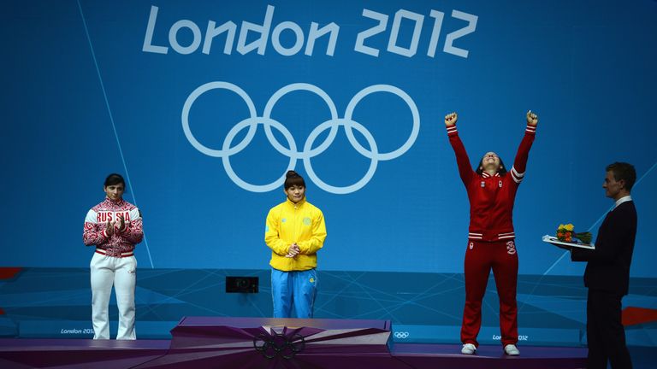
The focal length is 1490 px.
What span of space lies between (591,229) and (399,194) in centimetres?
198

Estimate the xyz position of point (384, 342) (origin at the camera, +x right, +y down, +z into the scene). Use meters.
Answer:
(0.37, 1.04, 9.82)

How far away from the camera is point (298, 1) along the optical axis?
15.3m

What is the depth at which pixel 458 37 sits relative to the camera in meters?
15.1

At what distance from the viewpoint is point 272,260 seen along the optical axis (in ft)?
42.9

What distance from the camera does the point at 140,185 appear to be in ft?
50.7

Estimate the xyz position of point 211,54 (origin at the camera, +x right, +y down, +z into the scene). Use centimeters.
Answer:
(-120, -135, 1539)

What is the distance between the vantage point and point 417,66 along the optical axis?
49.9 feet

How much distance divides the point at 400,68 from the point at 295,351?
235 inches

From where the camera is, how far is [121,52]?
15.4m

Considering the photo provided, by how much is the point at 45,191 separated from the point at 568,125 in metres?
5.41

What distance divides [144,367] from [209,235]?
226 inches

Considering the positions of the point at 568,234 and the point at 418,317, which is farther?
the point at 418,317

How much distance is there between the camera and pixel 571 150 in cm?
1502

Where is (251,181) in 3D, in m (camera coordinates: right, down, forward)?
(-0.79, -0.03, 15.40)

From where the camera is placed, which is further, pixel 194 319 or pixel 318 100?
pixel 318 100

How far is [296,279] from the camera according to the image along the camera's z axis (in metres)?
13.0

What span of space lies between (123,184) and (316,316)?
3.11 metres

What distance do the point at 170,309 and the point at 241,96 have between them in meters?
2.35

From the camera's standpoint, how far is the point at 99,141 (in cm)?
1541

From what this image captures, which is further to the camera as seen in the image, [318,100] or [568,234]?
[318,100]
